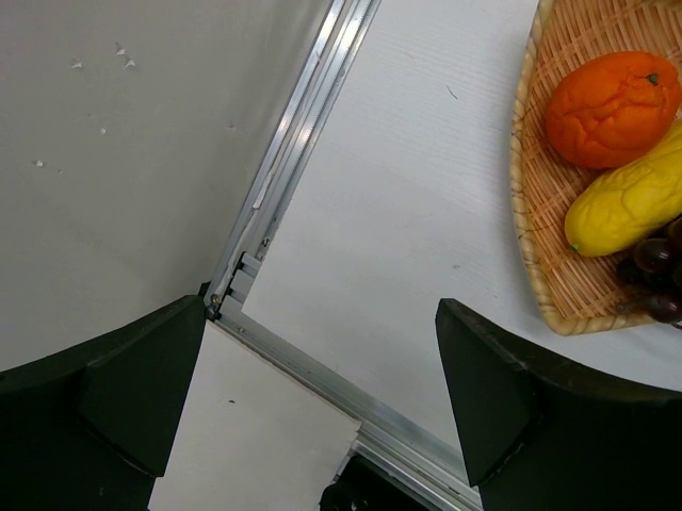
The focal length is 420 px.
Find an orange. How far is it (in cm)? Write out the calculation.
Location: (612, 109)
Opposite edges: (590, 61), (638, 157)
Apparent span = sqrt((638 - 590)^2 + (157 - 61)^2) = 107 px
Actual span: about 6.2 cm
Depth = focal length * actual span / apparent span = 420 * 6.2 / 107 = 24.3 cm
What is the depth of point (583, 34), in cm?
26.5
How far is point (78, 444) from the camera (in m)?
0.08
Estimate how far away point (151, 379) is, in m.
0.11
